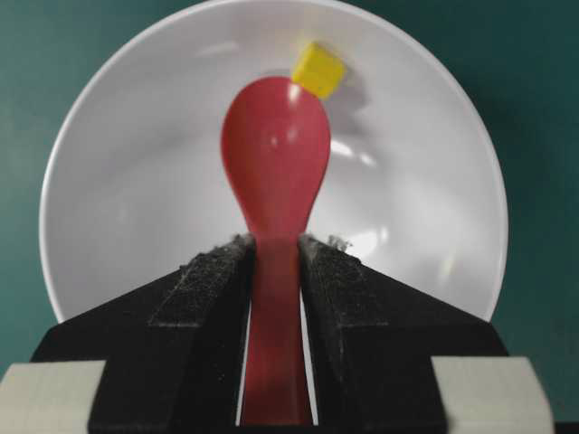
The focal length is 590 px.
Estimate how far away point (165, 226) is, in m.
0.236
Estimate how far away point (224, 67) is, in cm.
21.8
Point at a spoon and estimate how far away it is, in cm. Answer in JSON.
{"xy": [273, 172], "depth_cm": 16.6}
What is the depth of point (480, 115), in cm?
24.9
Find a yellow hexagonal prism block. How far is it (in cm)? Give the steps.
Position in the image: (319, 70)
Edge pixels: (300, 58), (339, 84)
Span in the image = √((339 - 300)² + (84 - 58)²) = 47 px
Actual span ≈ 1.6 cm
Depth = focal length × actual span / span in the image = 590 × 1.6 / 47 = 20.1 cm
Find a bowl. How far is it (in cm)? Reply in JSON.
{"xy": [425, 208], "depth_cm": 21.8}
